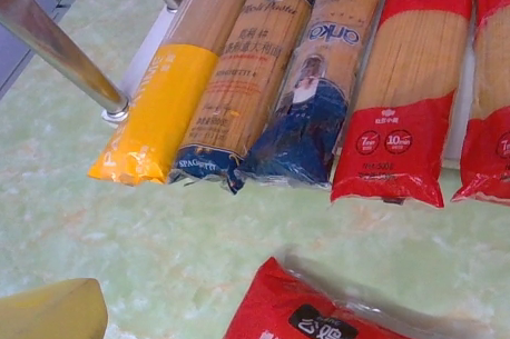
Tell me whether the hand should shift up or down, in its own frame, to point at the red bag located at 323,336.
down
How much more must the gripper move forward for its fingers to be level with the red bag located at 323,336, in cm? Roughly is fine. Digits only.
15
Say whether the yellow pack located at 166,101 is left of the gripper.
yes
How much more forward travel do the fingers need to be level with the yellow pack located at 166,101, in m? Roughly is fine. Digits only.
0.32
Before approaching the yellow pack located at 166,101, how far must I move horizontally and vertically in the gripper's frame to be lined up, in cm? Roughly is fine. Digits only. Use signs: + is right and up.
(-13, -8)
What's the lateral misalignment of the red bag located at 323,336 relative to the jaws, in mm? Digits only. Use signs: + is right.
12
